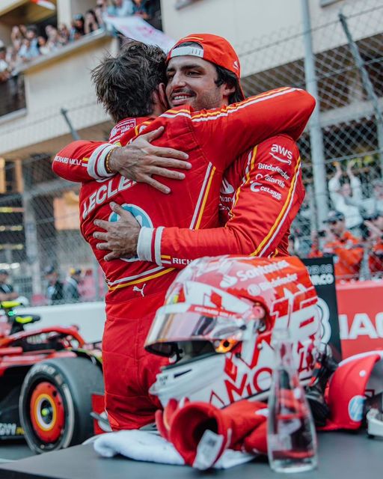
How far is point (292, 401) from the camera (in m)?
1.270
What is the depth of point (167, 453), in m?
1.442
